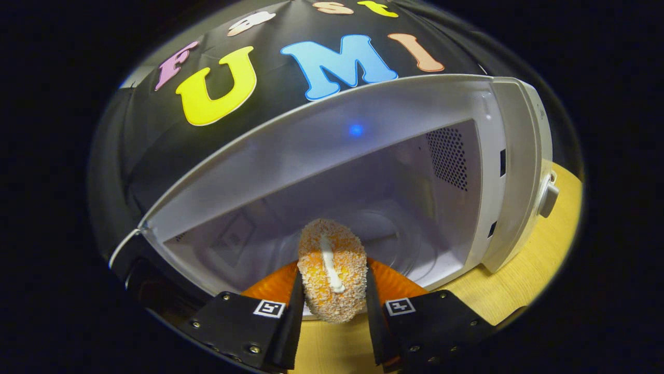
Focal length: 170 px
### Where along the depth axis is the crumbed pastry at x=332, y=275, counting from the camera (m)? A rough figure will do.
roughly 0.10 m

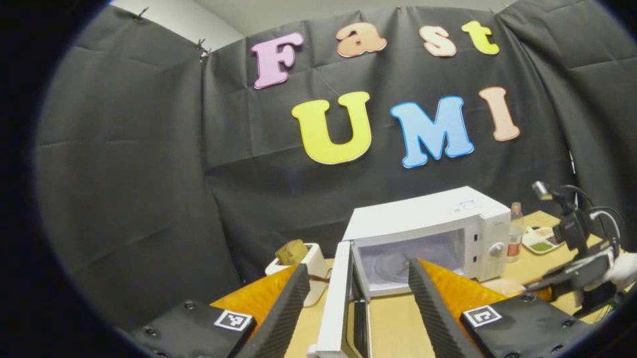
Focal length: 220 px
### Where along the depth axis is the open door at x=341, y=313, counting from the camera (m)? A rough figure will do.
roughly 0.26 m

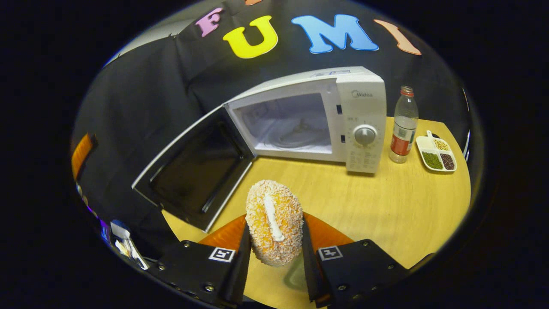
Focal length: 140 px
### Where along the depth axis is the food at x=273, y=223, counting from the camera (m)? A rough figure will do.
roughly 0.10 m

